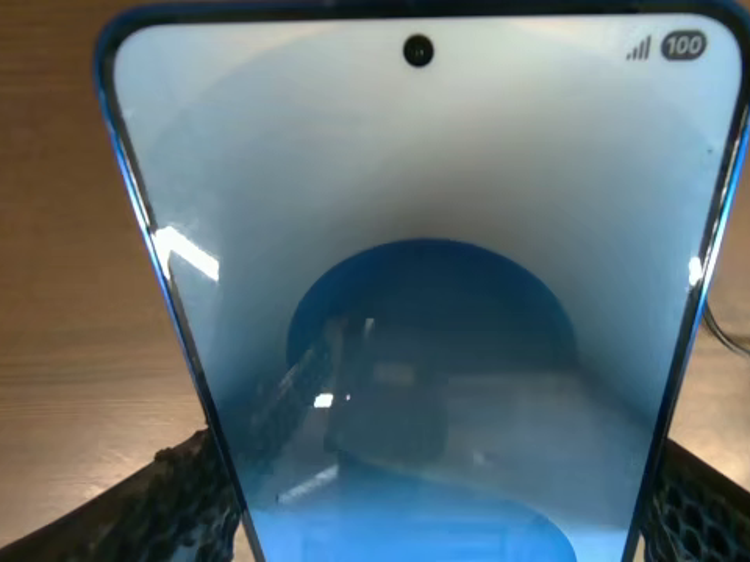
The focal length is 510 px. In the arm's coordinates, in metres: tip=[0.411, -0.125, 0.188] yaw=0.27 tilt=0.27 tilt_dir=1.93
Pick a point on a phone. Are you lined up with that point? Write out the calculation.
Phone: at (433, 174)
Going straight down, the gripper lands at: (443, 461)
Offset right in the image: about -0.001 m
Offset up in the image: about 0.052 m
Image right, in the arm's axes = (cos(yaw), sin(yaw)) = (cos(0.27), sin(0.27)) = (0.964, 0.267)
Image up, in the arm's axes = (-sin(yaw), cos(yaw)) = (-0.267, 0.964)
Move = offset right * image right + offset up * image up = -0.001 * (0.964, 0.267) + 0.052 * (-0.267, 0.964) = (-0.015, 0.050) m
Goal = tip + move = (0.411, -0.125) + (-0.015, 0.050) = (0.396, -0.075) m
Length of the move = sqrt((-0.015)^2 + 0.050^2) = 0.052 m
Lined up (within 0.02 m)? 0.052 >= 0.02, so no
